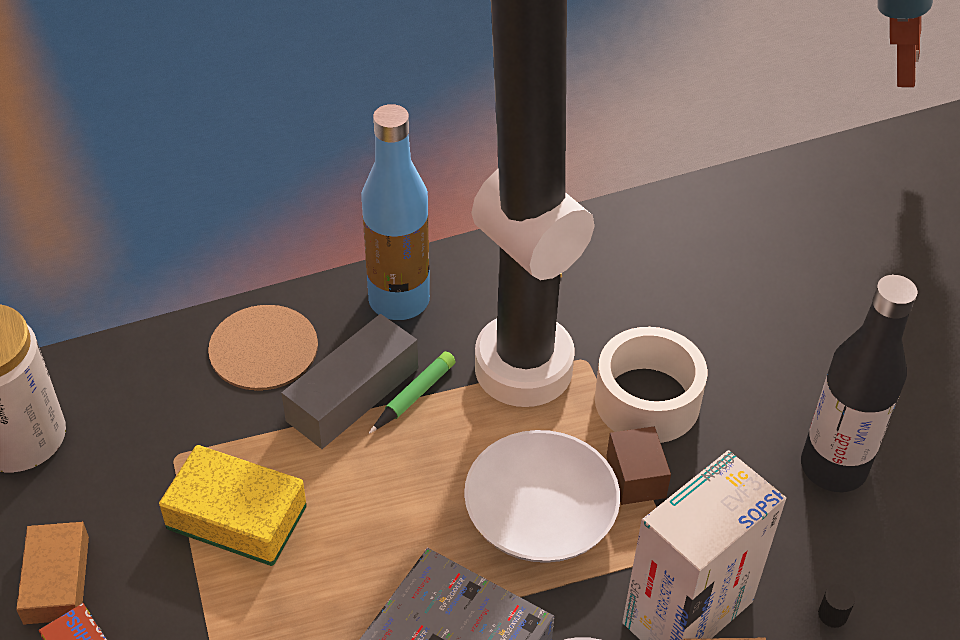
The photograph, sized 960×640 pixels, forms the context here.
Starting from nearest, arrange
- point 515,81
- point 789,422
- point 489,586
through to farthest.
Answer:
point 515,81, point 489,586, point 789,422

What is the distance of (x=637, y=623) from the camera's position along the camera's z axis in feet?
3.613

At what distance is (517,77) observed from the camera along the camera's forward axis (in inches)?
38.97

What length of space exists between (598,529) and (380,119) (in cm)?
39.3

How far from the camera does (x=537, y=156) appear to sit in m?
1.050

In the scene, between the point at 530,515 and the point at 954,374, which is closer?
the point at 530,515

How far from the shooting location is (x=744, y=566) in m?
1.054

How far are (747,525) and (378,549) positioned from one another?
1.066 ft

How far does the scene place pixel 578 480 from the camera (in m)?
1.202

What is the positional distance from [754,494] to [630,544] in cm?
17.7

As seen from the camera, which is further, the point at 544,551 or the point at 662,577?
the point at 544,551

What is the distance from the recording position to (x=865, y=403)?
1116mm

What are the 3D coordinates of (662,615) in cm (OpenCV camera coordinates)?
(14.0, 22.7, 106.0)

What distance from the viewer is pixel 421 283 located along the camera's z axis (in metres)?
1.311

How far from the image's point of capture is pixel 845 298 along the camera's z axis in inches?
53.60

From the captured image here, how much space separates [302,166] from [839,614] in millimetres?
1834

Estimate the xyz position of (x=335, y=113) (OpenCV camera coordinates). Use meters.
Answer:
(-0.297, -0.425, 2.846)
